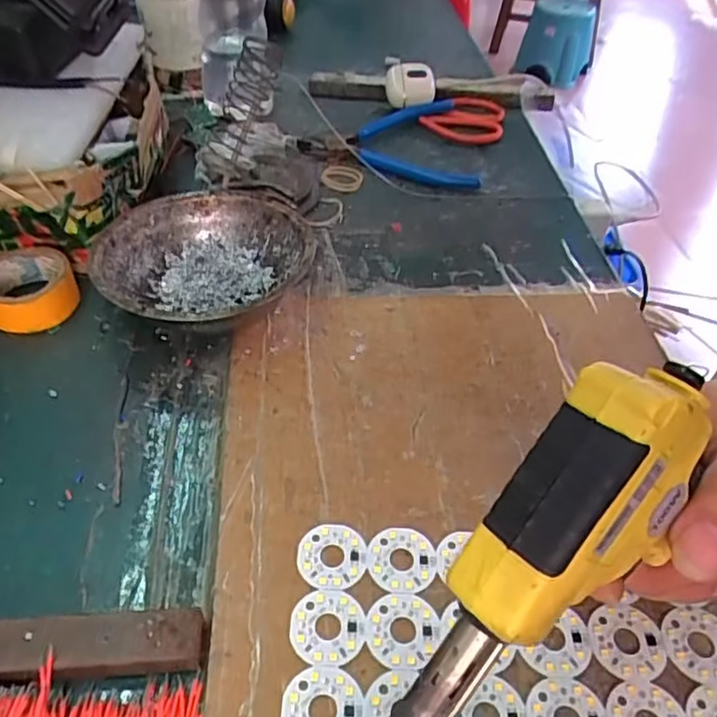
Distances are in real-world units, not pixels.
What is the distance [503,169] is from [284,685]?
0.435 m

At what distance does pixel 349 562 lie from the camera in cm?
27.6

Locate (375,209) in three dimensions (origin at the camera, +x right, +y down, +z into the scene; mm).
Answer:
(13, -115, 484)

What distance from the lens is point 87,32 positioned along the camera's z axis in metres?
0.407

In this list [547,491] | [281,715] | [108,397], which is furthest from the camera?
[108,397]

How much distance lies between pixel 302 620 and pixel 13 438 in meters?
0.179

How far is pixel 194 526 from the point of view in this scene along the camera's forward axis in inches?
11.43

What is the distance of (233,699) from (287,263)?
0.253 m

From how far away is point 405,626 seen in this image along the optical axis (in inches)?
10.19

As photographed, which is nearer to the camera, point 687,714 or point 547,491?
point 547,491

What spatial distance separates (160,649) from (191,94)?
513 millimetres

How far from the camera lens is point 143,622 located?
244 millimetres

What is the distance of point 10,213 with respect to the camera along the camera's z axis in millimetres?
375

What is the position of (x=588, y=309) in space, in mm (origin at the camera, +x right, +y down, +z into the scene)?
(150, -32, 408)

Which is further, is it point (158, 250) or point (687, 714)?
point (158, 250)

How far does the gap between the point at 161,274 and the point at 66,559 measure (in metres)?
0.194

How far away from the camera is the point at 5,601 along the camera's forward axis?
0.858 ft

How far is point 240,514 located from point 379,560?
6.8 cm

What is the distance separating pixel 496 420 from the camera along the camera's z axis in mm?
341

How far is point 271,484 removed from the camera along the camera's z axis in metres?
0.303

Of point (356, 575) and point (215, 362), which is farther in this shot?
point (215, 362)

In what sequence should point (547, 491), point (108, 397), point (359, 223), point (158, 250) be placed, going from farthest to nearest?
point (359, 223) → point (158, 250) → point (108, 397) → point (547, 491)

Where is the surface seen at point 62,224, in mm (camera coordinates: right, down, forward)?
(-182, -83, 386)
